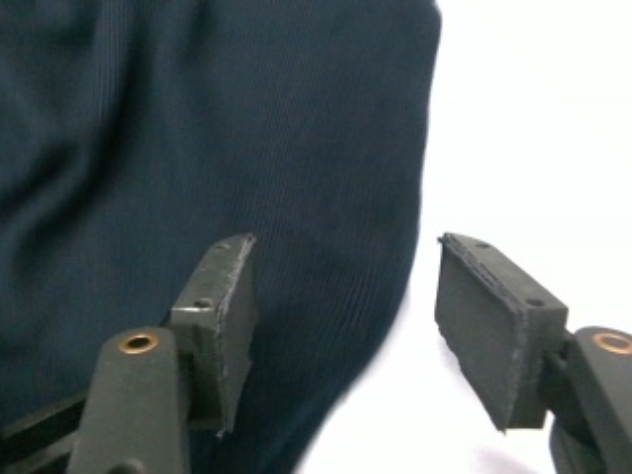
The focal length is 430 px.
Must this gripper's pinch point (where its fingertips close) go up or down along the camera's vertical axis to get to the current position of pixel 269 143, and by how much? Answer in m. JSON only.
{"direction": "up", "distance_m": 0.041}

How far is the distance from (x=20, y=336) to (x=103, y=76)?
4.37 inches

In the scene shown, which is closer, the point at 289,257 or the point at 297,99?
the point at 289,257

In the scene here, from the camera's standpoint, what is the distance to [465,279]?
3.44 inches

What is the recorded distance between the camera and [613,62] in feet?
0.499

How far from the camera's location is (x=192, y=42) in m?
0.184

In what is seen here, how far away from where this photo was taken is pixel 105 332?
128 mm

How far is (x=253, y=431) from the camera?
0.103 metres

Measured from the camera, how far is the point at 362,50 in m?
0.172

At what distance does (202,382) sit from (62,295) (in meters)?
0.093

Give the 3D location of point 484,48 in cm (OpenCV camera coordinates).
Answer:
(6.4, -7.2, 16.3)

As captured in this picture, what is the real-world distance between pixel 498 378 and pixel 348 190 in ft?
0.275

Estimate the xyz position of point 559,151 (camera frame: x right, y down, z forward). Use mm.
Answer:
(80, -28, 141)

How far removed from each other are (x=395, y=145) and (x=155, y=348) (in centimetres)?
11.3

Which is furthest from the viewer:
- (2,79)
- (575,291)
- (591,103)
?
(2,79)

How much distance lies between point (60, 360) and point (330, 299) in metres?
0.082

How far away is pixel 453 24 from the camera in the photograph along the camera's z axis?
170 millimetres

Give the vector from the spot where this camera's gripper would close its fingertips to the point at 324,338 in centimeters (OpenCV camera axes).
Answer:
(-0.4, 2.4, 1.6)

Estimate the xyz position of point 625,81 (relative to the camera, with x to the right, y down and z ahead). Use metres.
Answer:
(0.106, -0.053, 0.148)

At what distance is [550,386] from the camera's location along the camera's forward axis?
0.069 m

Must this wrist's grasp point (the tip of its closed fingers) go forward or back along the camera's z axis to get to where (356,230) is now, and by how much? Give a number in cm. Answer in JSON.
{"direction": "forward", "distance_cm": 2.8}

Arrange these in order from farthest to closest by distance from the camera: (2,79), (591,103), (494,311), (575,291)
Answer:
(2,79)
(591,103)
(575,291)
(494,311)

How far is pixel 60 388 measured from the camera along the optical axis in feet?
0.392

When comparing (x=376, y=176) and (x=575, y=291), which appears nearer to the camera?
(x=575, y=291)

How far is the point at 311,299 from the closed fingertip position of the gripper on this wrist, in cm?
1.8

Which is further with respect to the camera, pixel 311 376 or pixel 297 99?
pixel 297 99

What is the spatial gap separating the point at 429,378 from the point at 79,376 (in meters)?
0.099
